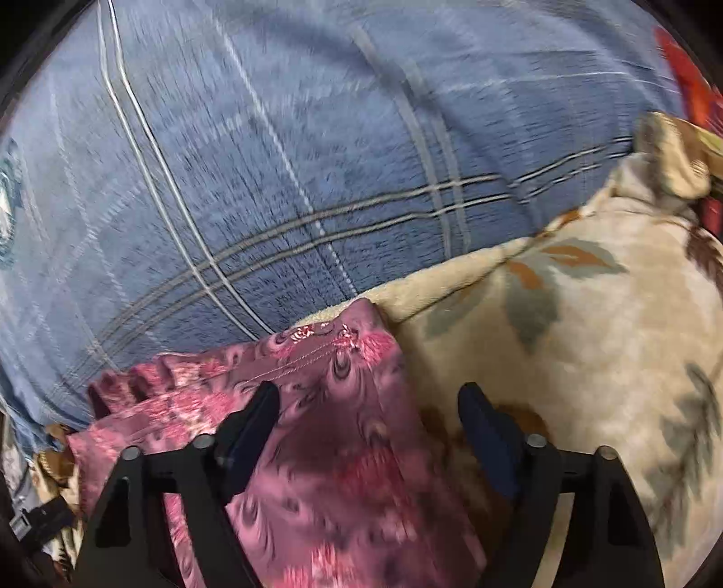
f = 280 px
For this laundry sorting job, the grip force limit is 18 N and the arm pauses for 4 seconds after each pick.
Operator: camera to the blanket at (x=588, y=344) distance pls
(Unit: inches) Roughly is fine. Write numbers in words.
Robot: four inches
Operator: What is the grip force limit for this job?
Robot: The grip force limit is 18 N.
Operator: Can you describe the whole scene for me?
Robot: A gripper with two dark fingers points at a pile of cloth. A pinkish-purple floral piece lies in front, with a blue plaid-patterned cloth behind it and a cream cloth with a leaf print on the right. A bit of red shows at the upper right edge.
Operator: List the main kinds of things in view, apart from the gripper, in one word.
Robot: Fabrics
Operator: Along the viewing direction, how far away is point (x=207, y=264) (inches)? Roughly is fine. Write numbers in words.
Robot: six inches
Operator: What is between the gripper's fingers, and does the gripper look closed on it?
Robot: The fingers are open and don't appear to be gripping anything, with the pinkish floral cloth and part of the cream cloth seen between them.
